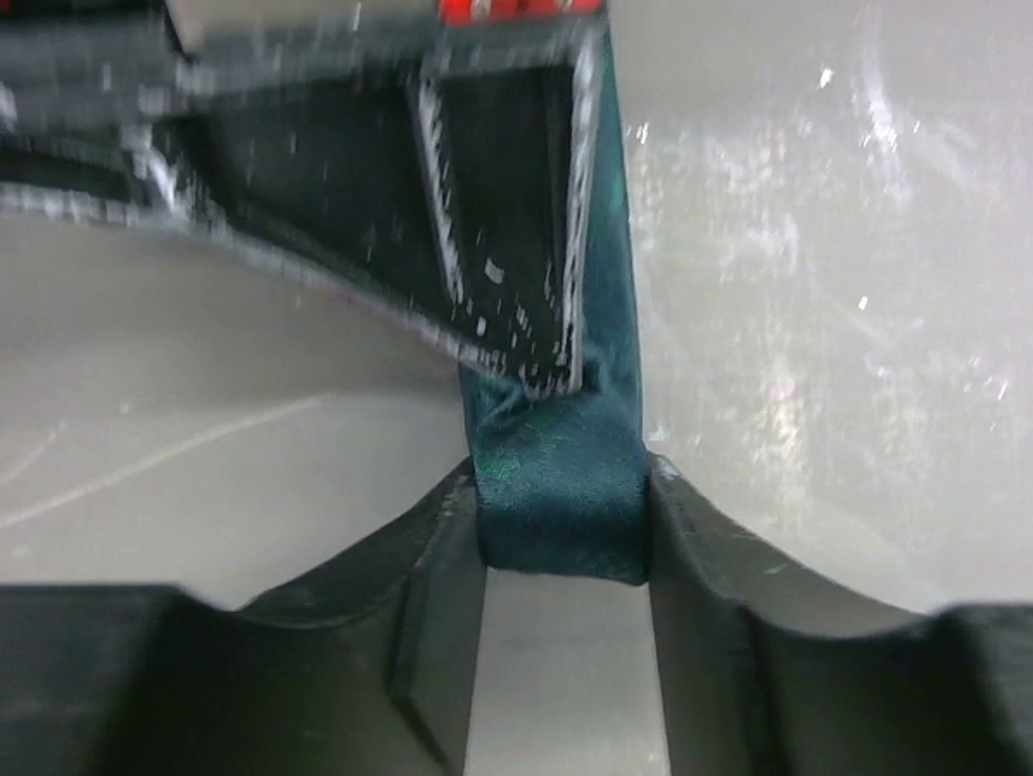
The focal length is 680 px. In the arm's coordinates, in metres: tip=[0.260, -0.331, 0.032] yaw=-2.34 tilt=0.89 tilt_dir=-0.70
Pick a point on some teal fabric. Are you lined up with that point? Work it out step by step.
Teal fabric: at (562, 464)
Where the gripper would land, going straight down: (565, 473)
Error right in the picture ≈ 0.001 m
Error up in the picture ≈ 0.004 m
Picture right, in the arm's axes = (cos(yaw), sin(yaw)) = (cos(-2.34), sin(-2.34)) = (-0.696, -0.718)
Picture up, in the arm's axes = (-sin(yaw), cos(yaw)) = (0.718, -0.696)
Move = error right × picture right + error up × picture up = 0.001 × (-0.696, -0.718) + 0.004 × (0.718, -0.696) = (0.002, -0.004) m
New position = tip + move = (0.260, -0.331) + (0.002, -0.004) = (0.262, -0.335) m
Length of the move = √(0.002² + (-0.004)²) = 0.004 m
Lined up (within 0.02 m)? 0.004 < 0.02, so yes
